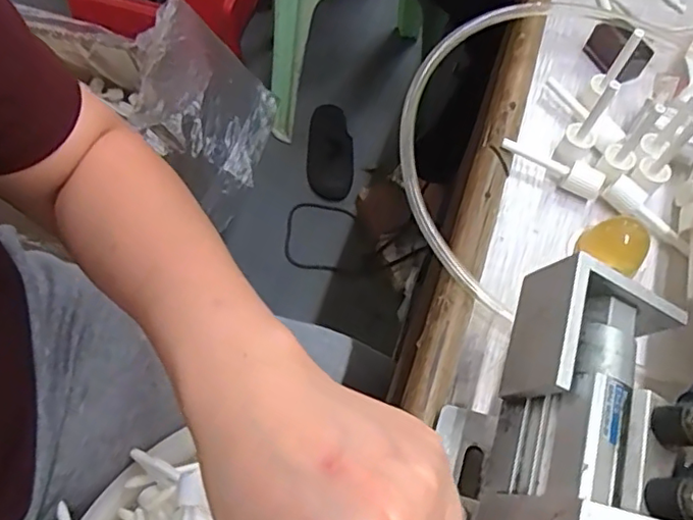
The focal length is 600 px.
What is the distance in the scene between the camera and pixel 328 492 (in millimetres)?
178

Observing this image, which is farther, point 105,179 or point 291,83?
point 291,83

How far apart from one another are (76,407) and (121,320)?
0.232 ft

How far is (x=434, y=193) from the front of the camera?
1.102 metres

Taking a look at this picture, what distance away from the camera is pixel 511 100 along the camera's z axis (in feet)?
1.306

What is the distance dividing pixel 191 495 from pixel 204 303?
222mm

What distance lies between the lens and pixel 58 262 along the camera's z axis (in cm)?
47.6

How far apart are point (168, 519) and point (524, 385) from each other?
302 mm

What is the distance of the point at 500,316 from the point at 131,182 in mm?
208

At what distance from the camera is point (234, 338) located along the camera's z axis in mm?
226

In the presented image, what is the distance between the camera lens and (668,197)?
0.388m

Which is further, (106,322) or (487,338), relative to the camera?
(106,322)

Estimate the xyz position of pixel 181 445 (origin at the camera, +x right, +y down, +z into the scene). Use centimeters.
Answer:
(-12.3, 13.8, 44.8)

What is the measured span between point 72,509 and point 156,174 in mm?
266

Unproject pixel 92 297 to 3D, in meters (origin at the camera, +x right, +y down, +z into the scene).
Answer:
(-0.193, 0.028, 0.455)

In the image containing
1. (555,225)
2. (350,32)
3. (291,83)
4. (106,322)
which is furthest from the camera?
(350,32)

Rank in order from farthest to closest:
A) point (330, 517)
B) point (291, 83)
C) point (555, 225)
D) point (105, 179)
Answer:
1. point (291, 83)
2. point (555, 225)
3. point (105, 179)
4. point (330, 517)

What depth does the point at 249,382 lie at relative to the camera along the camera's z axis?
210 mm

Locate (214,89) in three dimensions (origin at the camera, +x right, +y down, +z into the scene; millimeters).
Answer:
(-157, -203, 713)

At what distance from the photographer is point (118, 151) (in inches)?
12.33

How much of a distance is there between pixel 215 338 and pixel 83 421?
258 mm

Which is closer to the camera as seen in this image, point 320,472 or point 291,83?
point 320,472

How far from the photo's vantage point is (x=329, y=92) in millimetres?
1599
